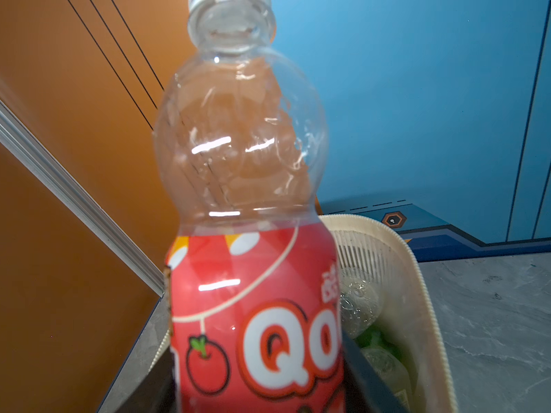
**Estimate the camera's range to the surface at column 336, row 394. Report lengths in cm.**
6.6 cm

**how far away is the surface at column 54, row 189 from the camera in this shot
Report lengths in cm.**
56.8 cm

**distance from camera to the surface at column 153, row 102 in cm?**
42.6 cm

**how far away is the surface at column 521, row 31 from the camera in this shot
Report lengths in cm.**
29.2 cm

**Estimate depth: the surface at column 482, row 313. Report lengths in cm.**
42.2 cm

